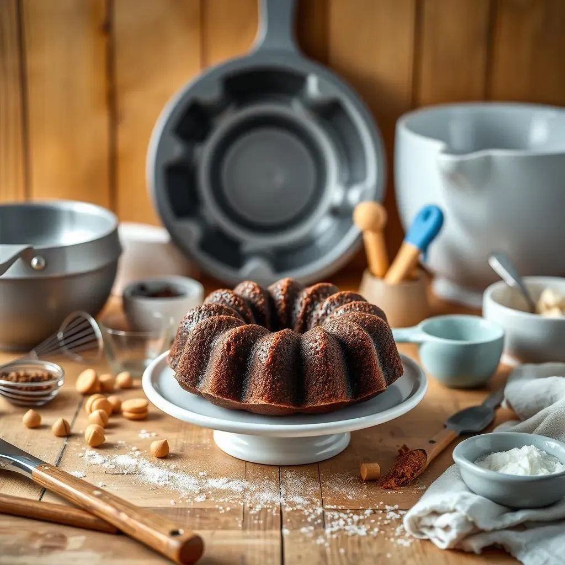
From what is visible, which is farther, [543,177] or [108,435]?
[543,177]

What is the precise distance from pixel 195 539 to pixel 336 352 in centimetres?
28

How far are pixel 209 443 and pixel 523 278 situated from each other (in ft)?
2.07

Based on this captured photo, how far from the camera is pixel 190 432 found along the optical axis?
115cm

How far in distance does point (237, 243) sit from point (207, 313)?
2.02 ft

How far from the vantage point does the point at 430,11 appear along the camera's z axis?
1640 mm

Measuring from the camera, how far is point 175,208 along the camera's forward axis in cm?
164

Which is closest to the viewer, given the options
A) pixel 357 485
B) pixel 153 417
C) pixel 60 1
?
pixel 357 485

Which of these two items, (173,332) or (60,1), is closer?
(173,332)

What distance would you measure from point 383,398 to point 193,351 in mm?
239

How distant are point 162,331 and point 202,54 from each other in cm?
62

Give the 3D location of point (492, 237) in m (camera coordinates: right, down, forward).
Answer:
(0.36, -0.08, 1.46)

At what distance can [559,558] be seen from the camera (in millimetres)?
851

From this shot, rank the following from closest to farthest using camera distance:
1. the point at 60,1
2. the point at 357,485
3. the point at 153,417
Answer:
the point at 357,485, the point at 153,417, the point at 60,1

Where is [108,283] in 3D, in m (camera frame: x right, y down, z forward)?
(-0.29, 0.00, 1.43)

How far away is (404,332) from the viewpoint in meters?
1.28

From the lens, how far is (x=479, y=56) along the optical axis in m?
1.67

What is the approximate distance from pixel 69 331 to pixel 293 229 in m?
0.51

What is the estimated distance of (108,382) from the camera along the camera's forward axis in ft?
4.16

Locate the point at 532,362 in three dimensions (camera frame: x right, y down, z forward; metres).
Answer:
(0.39, 0.12, 1.33)

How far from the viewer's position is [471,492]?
94 cm

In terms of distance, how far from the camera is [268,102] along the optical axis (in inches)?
64.8
